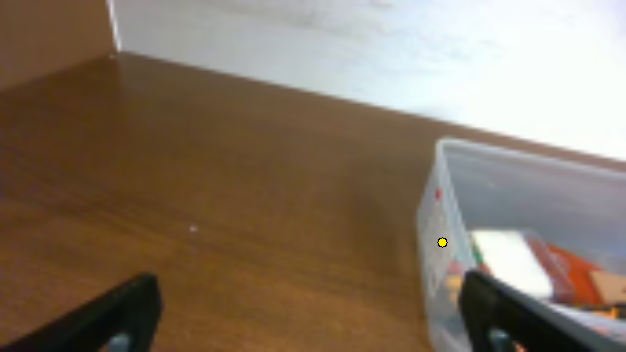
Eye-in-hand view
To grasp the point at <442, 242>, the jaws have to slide right.
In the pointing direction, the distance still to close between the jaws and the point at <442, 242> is 11.6 centimetres.
